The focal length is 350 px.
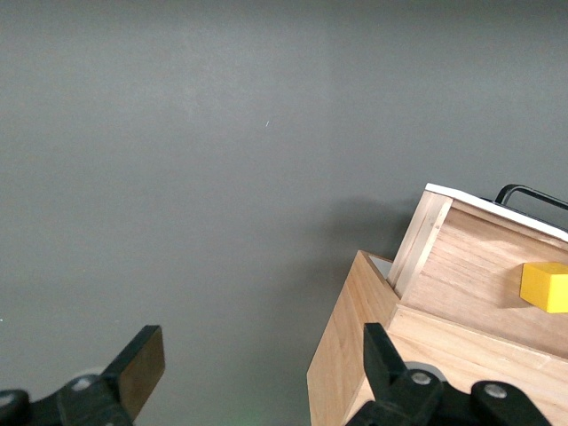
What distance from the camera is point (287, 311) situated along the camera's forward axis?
0.606 m

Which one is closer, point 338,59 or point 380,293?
point 380,293

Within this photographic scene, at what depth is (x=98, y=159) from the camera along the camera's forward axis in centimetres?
54.6

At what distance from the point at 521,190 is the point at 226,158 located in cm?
40.5

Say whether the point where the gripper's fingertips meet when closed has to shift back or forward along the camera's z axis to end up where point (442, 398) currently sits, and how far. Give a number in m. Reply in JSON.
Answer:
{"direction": "back", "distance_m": 0.065}

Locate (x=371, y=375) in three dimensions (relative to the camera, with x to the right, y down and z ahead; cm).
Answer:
(3.4, 6.5, 13.9)

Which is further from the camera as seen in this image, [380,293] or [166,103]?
[166,103]

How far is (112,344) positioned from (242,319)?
0.805 feet

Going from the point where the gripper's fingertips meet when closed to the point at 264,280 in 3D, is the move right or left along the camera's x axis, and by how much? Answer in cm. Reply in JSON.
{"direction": "left", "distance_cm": 2.7}

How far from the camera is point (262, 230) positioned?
57.3 cm

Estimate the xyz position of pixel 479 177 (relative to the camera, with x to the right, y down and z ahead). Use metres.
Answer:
(0.313, -0.063, 0.554)

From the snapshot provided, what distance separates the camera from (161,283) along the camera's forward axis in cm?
59.4

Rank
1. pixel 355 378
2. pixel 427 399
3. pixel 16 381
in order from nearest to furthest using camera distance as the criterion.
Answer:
1. pixel 427 399
2. pixel 355 378
3. pixel 16 381

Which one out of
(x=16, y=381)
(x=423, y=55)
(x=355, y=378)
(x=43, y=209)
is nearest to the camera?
(x=355, y=378)

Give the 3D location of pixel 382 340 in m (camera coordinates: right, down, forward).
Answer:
(0.037, 0.048, 0.133)

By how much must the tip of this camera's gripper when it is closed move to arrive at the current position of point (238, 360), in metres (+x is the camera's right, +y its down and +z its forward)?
(-0.079, 0.202, 0.464)

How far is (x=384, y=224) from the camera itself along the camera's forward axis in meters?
0.571

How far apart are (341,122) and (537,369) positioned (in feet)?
1.330

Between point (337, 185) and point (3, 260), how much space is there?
0.581 m

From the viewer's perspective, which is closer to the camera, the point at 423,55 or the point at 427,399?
the point at 427,399

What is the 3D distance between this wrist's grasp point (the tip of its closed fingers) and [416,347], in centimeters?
28.2

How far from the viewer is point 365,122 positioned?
21.00 inches

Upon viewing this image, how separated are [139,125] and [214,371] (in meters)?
0.450

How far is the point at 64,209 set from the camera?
564mm

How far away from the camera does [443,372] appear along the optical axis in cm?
39.1

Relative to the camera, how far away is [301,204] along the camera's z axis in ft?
1.847

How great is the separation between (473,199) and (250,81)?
351mm
